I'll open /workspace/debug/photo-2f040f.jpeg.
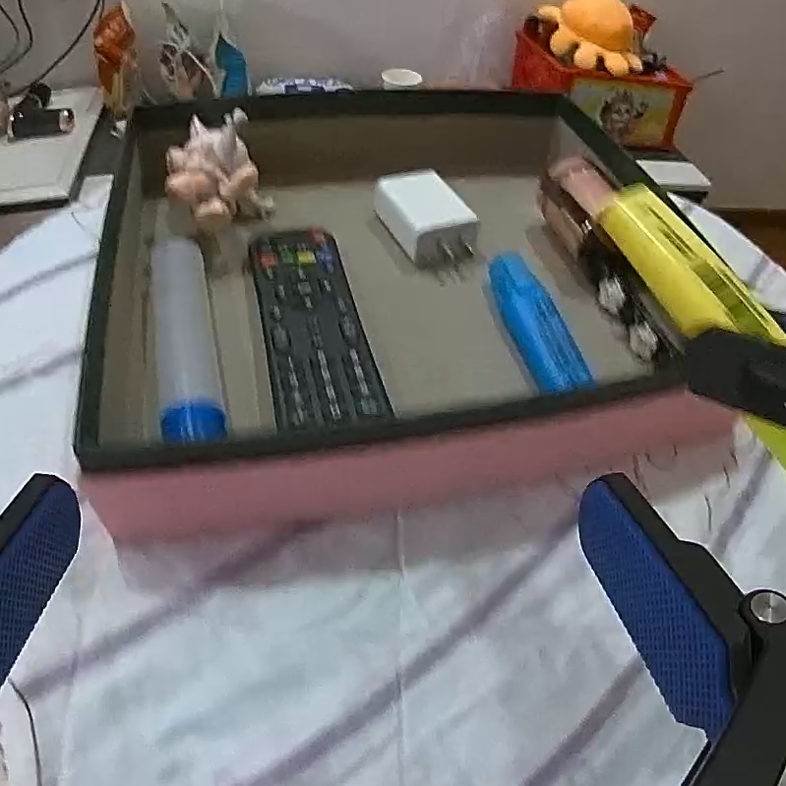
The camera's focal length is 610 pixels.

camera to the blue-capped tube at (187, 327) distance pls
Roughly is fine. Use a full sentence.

From the viewpoint of this photo, the blue-capped tube at (187, 327) is 10in away.

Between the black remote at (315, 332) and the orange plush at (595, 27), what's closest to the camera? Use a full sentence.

Measured from the camera, the closer of the black remote at (315, 332) and the orange plush at (595, 27) is the black remote.

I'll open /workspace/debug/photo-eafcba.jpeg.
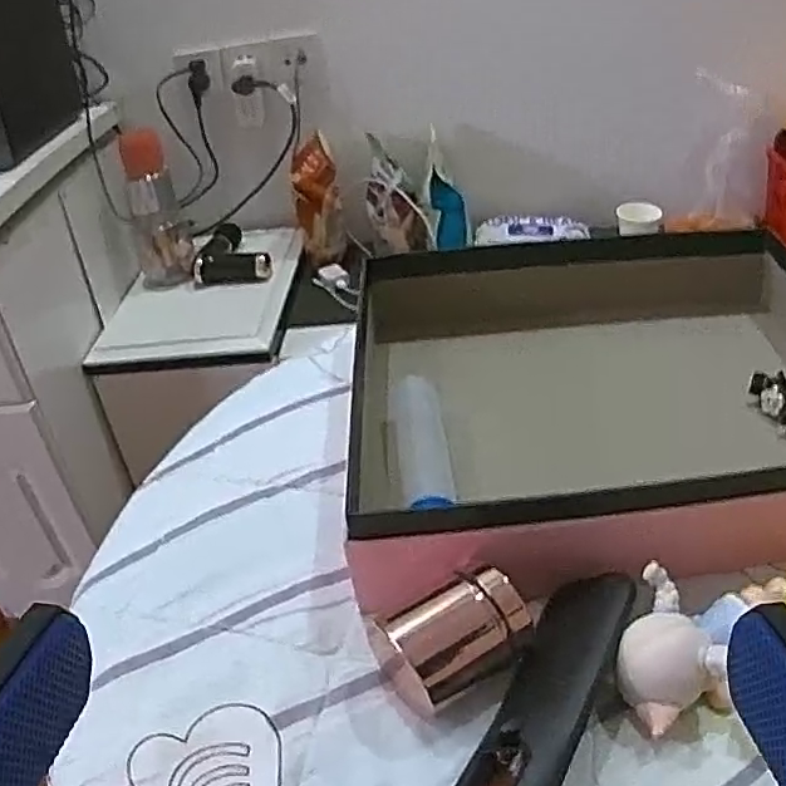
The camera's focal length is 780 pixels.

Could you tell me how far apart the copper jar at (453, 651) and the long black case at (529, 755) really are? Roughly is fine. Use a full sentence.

The 3D distance between the copper jar at (453, 651) and the long black case at (529, 755) comes to 2in.

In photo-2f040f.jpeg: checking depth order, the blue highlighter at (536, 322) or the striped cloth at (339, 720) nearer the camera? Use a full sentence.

In the depth comparison of the blue highlighter at (536, 322) and the striped cloth at (339, 720), the closer one is the striped cloth.

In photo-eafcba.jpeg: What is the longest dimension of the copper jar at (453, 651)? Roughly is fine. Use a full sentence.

The maximum extent of the copper jar at (453, 651) is roughly 2in.

